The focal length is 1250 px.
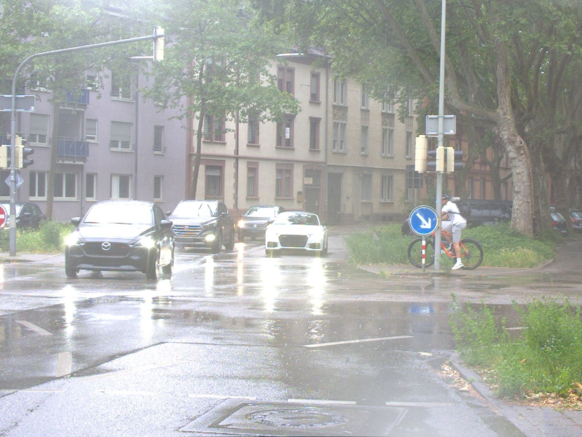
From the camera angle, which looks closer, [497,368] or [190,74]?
[497,368]

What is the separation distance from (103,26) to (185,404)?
49.6m

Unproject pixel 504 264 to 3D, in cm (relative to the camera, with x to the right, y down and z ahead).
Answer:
(544, 117, 3178)

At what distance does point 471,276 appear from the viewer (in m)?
27.4

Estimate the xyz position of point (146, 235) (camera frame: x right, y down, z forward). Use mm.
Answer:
(-2650, 309, 22742)

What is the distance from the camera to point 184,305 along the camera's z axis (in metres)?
16.6

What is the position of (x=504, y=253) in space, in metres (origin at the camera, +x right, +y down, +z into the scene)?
(5.60, 0.90, 32.78)

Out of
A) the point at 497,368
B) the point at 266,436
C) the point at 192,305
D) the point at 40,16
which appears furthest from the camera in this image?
the point at 40,16

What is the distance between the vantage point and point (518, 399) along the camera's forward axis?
9.31 m

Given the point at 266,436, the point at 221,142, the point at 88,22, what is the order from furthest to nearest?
the point at 221,142 → the point at 88,22 → the point at 266,436

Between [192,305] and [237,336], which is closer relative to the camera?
[237,336]

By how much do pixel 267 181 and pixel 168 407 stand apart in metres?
70.9

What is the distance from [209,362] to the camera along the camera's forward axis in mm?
11059

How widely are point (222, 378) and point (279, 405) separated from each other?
4.67 ft

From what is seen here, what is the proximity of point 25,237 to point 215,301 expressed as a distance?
52.7 feet

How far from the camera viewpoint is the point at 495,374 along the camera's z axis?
34.5 ft

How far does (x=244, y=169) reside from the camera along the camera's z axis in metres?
76.9

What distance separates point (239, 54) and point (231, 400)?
57088 millimetres

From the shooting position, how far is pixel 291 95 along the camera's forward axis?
67.4 meters

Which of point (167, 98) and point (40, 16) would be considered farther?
point (167, 98)

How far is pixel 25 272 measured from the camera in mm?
29938

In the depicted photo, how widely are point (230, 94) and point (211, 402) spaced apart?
5517 centimetres

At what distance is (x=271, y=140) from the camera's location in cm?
7981
